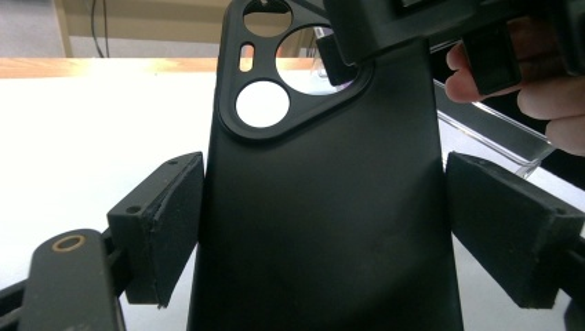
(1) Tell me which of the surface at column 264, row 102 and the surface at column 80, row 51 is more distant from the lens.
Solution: the surface at column 80, row 51
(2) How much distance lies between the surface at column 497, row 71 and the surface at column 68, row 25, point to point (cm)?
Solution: ~141.5cm
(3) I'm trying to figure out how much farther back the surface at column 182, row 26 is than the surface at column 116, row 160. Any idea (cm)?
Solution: ~103.2cm
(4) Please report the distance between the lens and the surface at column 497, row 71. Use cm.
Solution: ~12.9cm
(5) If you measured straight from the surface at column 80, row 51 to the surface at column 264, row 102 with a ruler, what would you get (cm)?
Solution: ~118.5cm
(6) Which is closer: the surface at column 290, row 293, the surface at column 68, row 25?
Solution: the surface at column 290, row 293
